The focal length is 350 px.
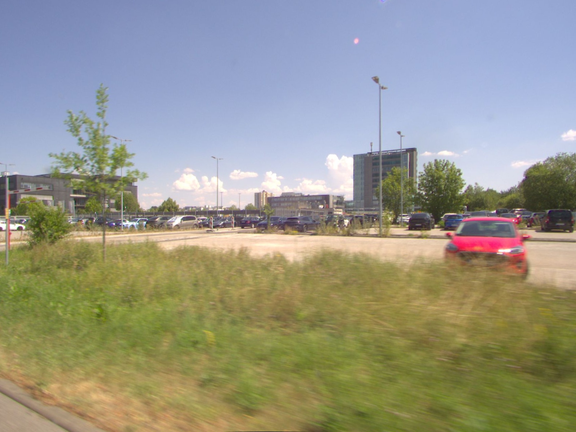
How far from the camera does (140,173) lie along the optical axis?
865cm

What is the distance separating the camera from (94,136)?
336 inches

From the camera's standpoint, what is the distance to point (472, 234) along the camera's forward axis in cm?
1067

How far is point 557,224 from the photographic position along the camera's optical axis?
2930 cm

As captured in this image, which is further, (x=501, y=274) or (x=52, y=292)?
(x=501, y=274)

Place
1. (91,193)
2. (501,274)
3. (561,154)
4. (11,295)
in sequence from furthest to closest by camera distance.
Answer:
(561,154)
(91,193)
(501,274)
(11,295)

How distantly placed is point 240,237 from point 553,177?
42229mm

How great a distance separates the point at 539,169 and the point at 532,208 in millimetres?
4849

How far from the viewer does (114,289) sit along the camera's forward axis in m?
6.94

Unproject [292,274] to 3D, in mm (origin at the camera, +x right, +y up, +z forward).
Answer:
(74, -1003, 6268)

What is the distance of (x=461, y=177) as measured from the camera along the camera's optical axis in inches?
2074

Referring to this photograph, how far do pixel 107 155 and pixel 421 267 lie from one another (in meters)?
8.42

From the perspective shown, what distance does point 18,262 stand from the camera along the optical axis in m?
10.6

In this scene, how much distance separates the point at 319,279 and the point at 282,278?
0.85m

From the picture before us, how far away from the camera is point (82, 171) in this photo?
883cm

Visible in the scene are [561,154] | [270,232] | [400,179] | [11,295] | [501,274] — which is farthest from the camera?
[400,179]

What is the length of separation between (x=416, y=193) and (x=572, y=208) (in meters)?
18.7

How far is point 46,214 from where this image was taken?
15.0 meters

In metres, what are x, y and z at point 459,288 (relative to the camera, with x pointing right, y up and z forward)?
(3.02, -1.24, 6.44)

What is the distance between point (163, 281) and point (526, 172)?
181 feet

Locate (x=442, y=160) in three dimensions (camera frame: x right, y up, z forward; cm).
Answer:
(2229, 769, 5299)

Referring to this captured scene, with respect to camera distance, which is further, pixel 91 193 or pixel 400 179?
pixel 400 179

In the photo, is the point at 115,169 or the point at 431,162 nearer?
the point at 115,169
